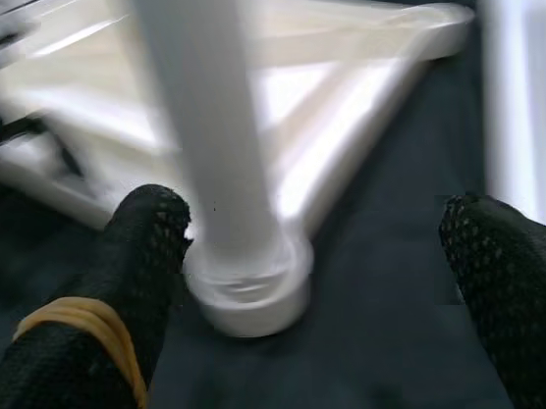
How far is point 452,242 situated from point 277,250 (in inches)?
4.64

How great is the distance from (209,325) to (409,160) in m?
0.205

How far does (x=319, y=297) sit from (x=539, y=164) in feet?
0.608

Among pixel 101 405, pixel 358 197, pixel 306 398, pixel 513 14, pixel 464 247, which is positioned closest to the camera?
pixel 101 405

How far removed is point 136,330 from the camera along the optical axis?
2.56 inches

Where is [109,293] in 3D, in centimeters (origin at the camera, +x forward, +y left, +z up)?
(6.2, 2.5, -1.4)

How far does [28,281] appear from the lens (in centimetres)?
27.1

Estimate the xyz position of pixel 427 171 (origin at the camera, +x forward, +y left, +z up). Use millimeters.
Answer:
(319, -124, 27)

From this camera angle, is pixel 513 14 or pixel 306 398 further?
pixel 513 14

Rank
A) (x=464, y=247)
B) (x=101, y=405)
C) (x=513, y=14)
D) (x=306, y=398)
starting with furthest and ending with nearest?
(x=513, y=14) → (x=306, y=398) → (x=464, y=247) → (x=101, y=405)

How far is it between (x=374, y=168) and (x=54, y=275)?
0.246 meters

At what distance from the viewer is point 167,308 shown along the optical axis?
7.8 cm

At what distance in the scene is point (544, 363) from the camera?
0.212 ft

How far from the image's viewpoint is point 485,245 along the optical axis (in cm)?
8.0

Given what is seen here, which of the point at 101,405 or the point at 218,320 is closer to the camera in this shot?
the point at 101,405

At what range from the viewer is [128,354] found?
6.2 cm

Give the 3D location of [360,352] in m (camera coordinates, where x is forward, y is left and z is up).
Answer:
(0.224, -0.049, -0.081)

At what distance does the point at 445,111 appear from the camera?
371mm

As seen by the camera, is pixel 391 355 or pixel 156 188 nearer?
pixel 156 188

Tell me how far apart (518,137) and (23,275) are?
375 millimetres

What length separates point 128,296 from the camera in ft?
0.211

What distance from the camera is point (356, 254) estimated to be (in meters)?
0.269

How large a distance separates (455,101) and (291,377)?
0.988 ft
